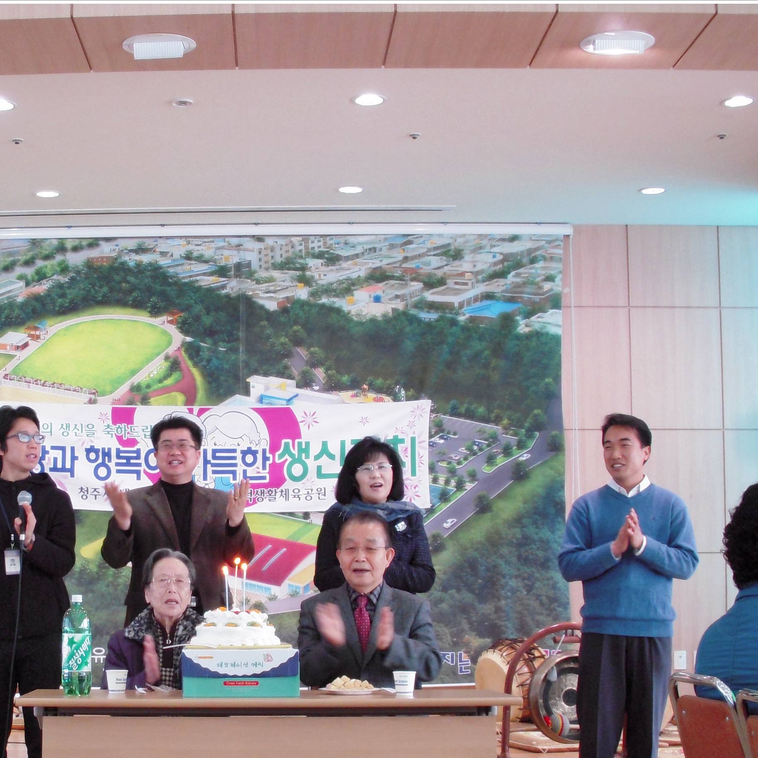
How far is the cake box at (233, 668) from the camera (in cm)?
487.2
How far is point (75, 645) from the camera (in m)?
4.83
